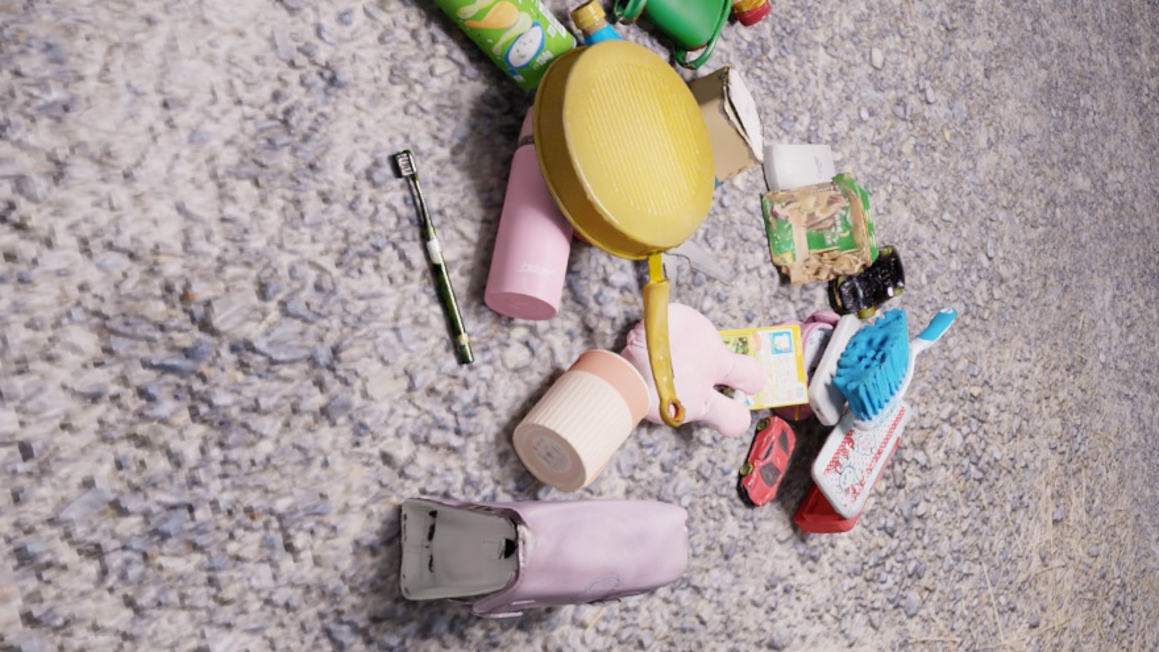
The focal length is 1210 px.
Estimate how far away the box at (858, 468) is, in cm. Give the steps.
Edges: (898, 405), (829, 533)
Actual size across the line of sight ≈ 16.9 cm
Size in pixels = √((898 - 829)² + (533 - 405)²) = 145 px
Distance = focal length × actual size / size in pixels = 1210 × 16.9 / 145 = 141.0 cm
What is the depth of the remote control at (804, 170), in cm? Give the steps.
Edges: (762, 168), (834, 163)
Actual size across the line of sight ≈ 8.7 cm
Size in pixels = √((834 - 762)² + (168 - 163)²) = 72 px
Distance = focal length × actual size / size in pixels = 1210 × 8.7 / 72 = 146.2 cm
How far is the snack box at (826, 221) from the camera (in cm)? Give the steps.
Edges: (768, 243), (870, 218)
Actual size across the line of sight ≈ 12.5 cm
Size in pixels = √((870 - 768)² + (243 - 218)²) = 105 px
Distance = focal length × actual size / size in pixels = 1210 × 12.5 / 105 = 144.0 cm
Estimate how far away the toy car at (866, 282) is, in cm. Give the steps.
Edges: (832, 309), (902, 264)
Actual size across the line of sight ≈ 10.6 cm
Size in pixels = √((902 - 832)² + (309 - 264)²) = 83 px
Distance = focal length × actual size / size in pixels = 1210 × 10.6 / 83 = 154.5 cm
